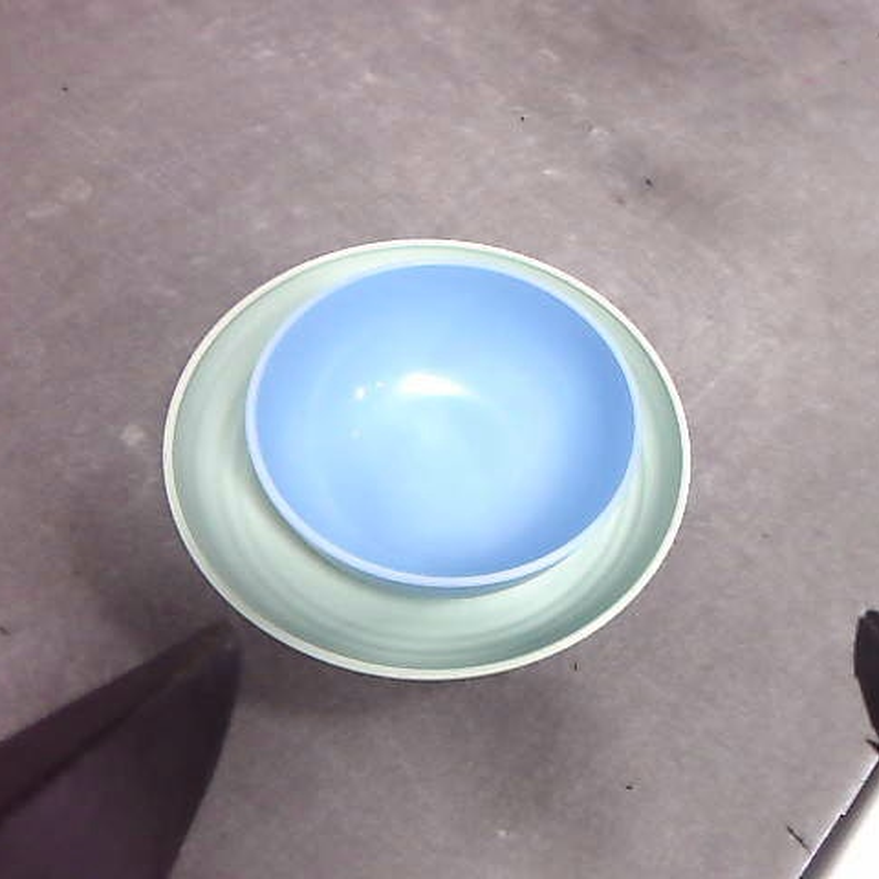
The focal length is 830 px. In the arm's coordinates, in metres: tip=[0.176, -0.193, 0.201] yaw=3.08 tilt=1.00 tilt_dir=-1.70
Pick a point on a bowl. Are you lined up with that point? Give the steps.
Bowl: pixel (442, 418)
Going straight down, the gripper lands at: (501, 871)
Error right in the picture ≈ -0.031 m
Error up in the picture ≈ 0.161 m
Picture right, in the arm's axes = (cos(yaw), sin(yaw)) = (cos(3.08), sin(3.08)) = (-0.998, 0.062)
Picture up, in the arm's axes = (-sin(yaw), cos(yaw)) = (-0.062, -0.998)
Move = error right · picture right + error up · picture up = -0.031 · (-0.998, 0.062) + 0.161 · (-0.062, -0.998) = (0.021, -0.163) m
New position = tip + move = (0.176, -0.193) + (0.021, -0.163) = (0.197, -0.356) m
Distance to move = √(0.021² + (-0.163)²) = 0.164 m
Lined up (within 0.02 m)? 0.164 ≥ 0.02, so no
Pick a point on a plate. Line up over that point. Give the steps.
Plate: pixel (266, 570)
Going straight down, the gripper lands at: (501, 871)
Error right in the picture ≈ -0.078 m
Error up in the picture ≈ 0.071 m
Picture right, in the arm's axes = (cos(yaw), sin(yaw)) = (cos(3.08), sin(3.08)) = (-0.998, 0.062)
Picture up, in the arm's axes = (-sin(yaw), cos(yaw)) = (-0.062, -0.998)
Move = error right · picture right + error up · picture up = -0.078 · (-0.998, 0.062) + 0.071 · (-0.062, -0.998) = (0.073, -0.076) m
New position = tip + move = (0.176, -0.193) + (0.073, -0.076) = (0.249, -0.269) m
Distance to move = √(0.073² + (-0.076)²) = 0.105 m
Lined up already (within 0.02 m)? 0.105 ≥ 0.02, so no
